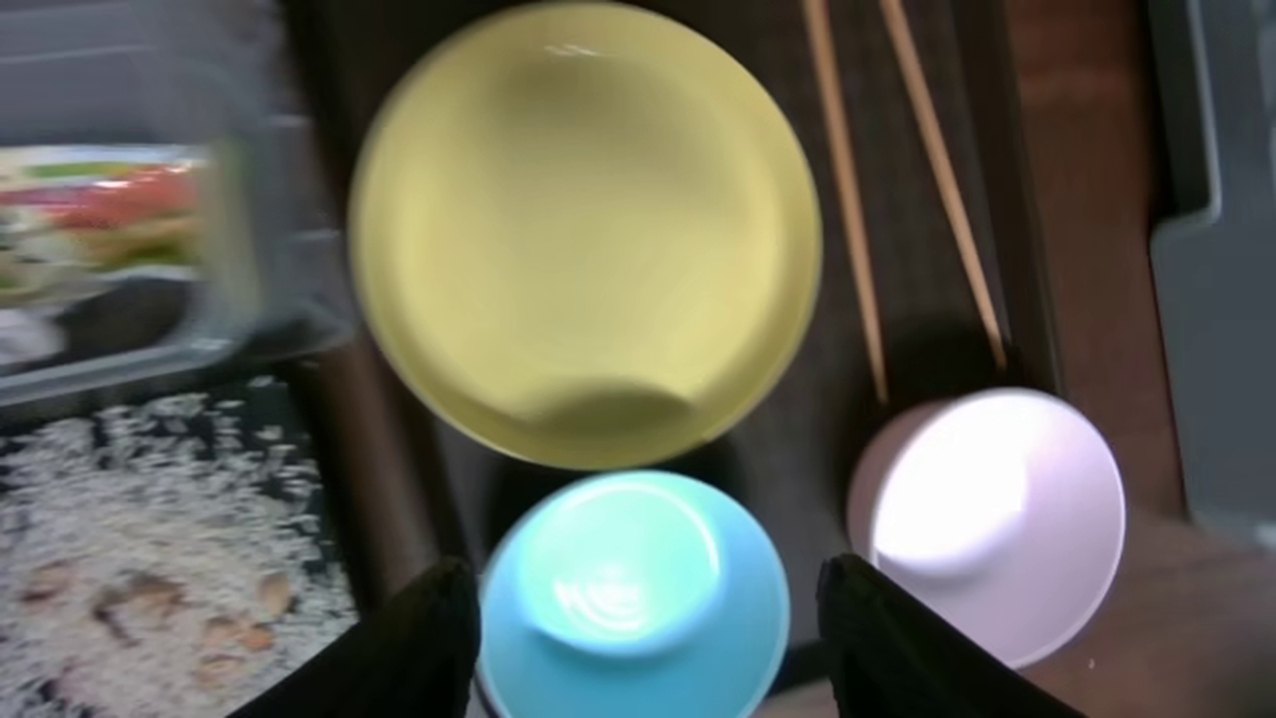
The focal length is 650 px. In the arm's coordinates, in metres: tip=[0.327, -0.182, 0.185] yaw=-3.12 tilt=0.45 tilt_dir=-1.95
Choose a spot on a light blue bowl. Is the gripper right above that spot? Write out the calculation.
Light blue bowl: pixel (635, 587)
Spot straight below the gripper: (560, 420)
Gap right in the image ≈ 0.033 m
Gap up in the image ≈ -0.076 m
Image right, in the arm's axes = (cos(yaw), sin(yaw)) = (cos(-3.12), sin(-3.12)) = (-1.000, -0.022)
Image up, in the arm's axes = (-sin(yaw), cos(yaw)) = (0.022, -1.000)
Move = gap right · image right + gap up · image up = 0.033 · (-1.000, -0.022) + (-0.076) · (0.022, -1.000) = (-0.035, 0.075) m
Goal = tip + move = (0.327, -0.182) + (-0.035, 0.075) = (0.292, -0.107) m
Length of the move = √((-0.035)² + 0.075²) = 0.083 m
Lined up (within 0.02 m)? 0.083 ≥ 0.02, so no
